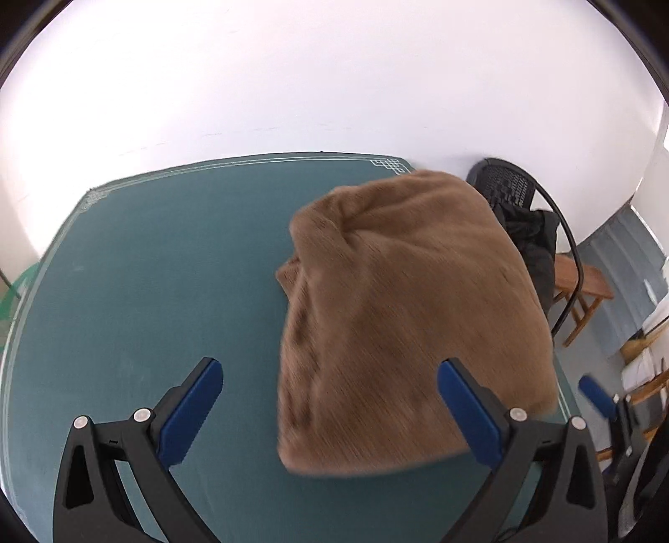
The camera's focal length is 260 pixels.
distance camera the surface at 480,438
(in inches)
From the lens, the surface at 480,438 is about 2.2 inches away.
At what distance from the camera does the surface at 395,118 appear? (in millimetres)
Along the camera's viewing axis, the surface at 395,118 is 448 millimetres out.
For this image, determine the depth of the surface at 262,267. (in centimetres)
The surface at 262,267 is at a depth of 23.6 centimetres.
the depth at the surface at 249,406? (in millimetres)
In camera coordinates, the surface at 249,406 has a depth of 157 millimetres.
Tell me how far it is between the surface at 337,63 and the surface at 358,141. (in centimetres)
Measured in 3D, the distance from the surface at 337,63 to the surface at 358,141 is 18.0 centimetres.
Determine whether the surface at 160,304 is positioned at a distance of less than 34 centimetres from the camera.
Yes
